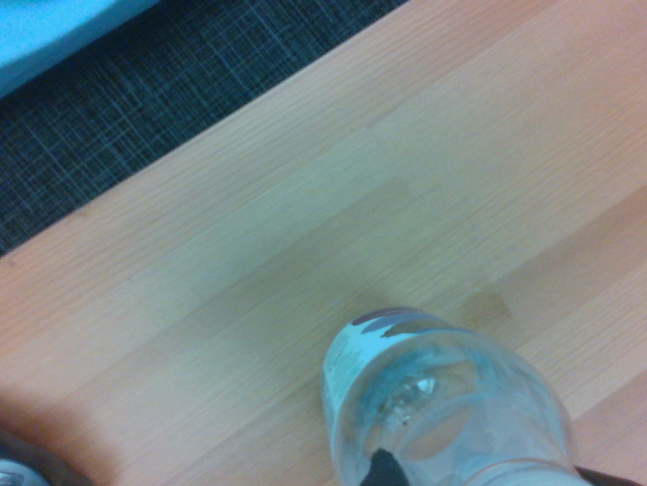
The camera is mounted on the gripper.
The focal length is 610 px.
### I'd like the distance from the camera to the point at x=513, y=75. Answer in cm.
approximately 31.0cm

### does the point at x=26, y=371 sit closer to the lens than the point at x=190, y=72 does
yes

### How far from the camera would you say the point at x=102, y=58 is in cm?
approximately 79.2cm

